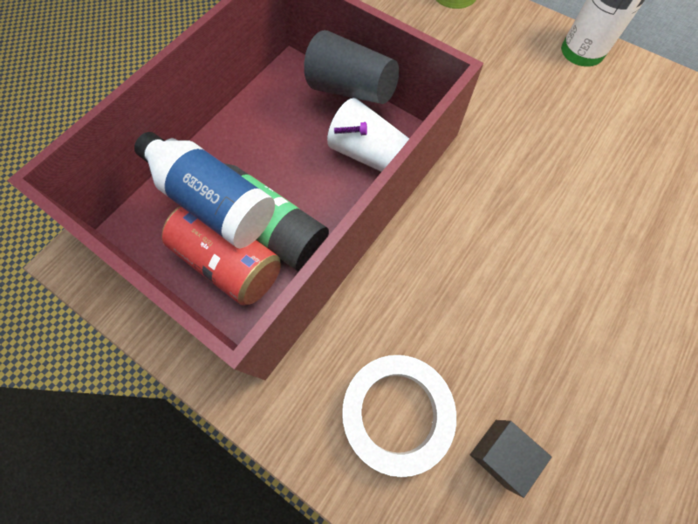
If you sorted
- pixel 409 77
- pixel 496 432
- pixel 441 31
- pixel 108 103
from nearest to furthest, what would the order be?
pixel 496 432
pixel 108 103
pixel 409 77
pixel 441 31

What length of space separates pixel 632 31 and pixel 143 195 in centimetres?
81.4

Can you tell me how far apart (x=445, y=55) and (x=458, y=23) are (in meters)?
0.23

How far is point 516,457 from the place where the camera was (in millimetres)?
363

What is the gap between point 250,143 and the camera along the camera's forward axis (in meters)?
0.54

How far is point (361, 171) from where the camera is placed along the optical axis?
0.52m

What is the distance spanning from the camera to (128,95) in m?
0.43

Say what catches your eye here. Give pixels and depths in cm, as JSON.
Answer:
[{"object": "cup", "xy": [349, 69], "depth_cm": 46.0}, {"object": "cube", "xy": [510, 457], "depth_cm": 36.4}, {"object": "bottle", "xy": [207, 189], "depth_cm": 38.1}, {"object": "can", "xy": [222, 258], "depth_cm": 41.3}]

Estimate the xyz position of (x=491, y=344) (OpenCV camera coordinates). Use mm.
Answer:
(159, 92, 444)

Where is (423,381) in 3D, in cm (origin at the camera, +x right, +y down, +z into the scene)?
(7.6, 12.2, 40.8)

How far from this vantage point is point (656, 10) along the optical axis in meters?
0.63

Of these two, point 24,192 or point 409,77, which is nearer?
point 24,192

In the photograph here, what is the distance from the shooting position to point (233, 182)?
0.39 metres

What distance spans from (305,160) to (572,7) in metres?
0.56

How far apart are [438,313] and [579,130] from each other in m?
0.33

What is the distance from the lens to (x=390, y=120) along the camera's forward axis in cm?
55.1

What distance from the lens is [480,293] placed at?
46.5 cm

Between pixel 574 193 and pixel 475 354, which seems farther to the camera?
pixel 574 193
